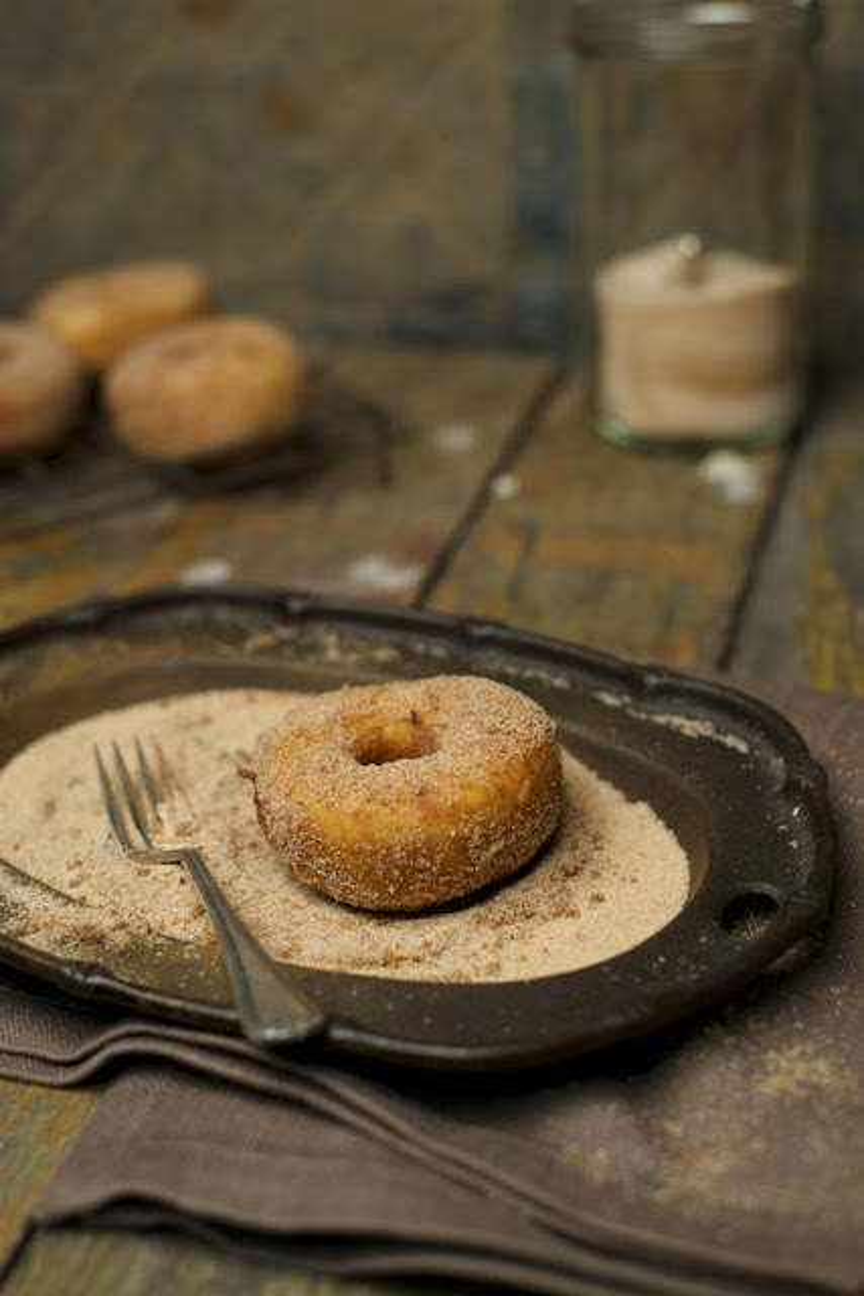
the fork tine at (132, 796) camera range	694 mm
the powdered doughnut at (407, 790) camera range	640 mm
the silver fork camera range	613 mm
